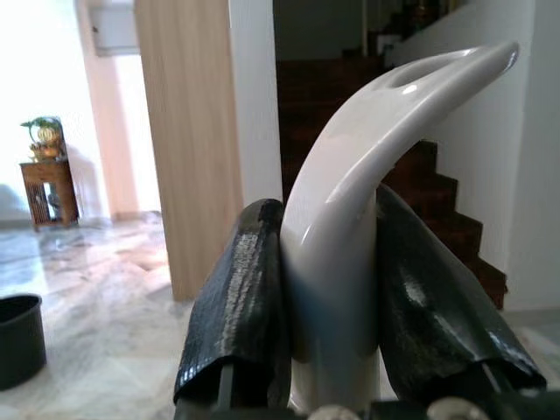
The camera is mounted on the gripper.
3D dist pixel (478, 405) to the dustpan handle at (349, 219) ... 0.038 meters
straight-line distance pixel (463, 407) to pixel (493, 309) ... 0.017 meters
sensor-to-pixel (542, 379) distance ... 0.062 meters
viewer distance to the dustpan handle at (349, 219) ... 0.060 meters
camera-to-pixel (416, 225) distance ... 0.069 meters
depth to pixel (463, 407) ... 0.060 meters
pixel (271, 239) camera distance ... 0.068 meters
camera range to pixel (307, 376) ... 0.072 meters
